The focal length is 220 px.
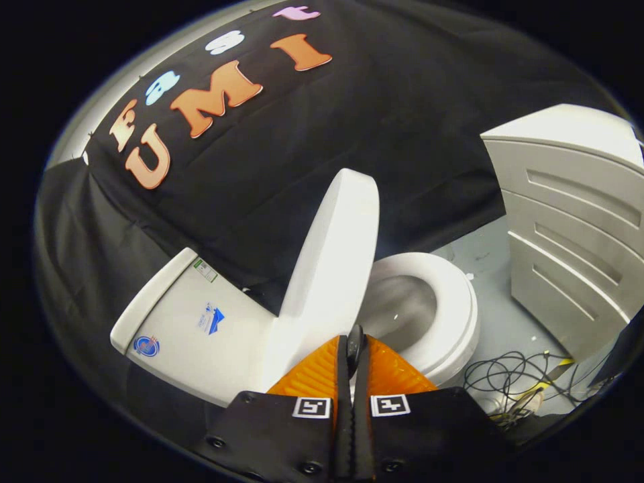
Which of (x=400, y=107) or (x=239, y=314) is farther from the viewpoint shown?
(x=400, y=107)

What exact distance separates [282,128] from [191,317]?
86.0 cm

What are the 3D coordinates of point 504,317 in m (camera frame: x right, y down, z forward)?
(0.608, 0.295, 0.511)

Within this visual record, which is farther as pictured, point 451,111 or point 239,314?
point 451,111

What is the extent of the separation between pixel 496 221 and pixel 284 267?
123.9 centimetres

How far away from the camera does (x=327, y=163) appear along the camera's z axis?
90.3 centimetres

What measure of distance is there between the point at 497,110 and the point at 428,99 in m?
0.41

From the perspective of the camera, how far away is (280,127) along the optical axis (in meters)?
0.82

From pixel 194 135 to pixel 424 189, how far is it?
1.16 meters

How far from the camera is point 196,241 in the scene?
3.615ft

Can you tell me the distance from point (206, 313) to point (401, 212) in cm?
93.8

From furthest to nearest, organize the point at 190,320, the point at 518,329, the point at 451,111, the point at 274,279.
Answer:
the point at 274,279 > the point at 451,111 > the point at 518,329 > the point at 190,320

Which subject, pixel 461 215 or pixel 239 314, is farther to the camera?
pixel 461 215

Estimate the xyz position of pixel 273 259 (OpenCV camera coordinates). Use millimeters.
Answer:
(-261, 106, 1152)

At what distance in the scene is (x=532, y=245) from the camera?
1.082ft

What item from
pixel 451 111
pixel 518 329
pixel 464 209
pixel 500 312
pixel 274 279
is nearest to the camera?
pixel 518 329

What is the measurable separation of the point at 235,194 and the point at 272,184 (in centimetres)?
19.1

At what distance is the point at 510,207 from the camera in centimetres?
36.4

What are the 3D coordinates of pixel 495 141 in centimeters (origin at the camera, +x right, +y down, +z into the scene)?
(31.7, -22.7, 27.7)

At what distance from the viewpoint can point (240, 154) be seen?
0.87 meters

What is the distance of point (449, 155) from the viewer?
2.775 ft

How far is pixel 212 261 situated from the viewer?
1174 mm

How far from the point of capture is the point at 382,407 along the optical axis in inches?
2.28
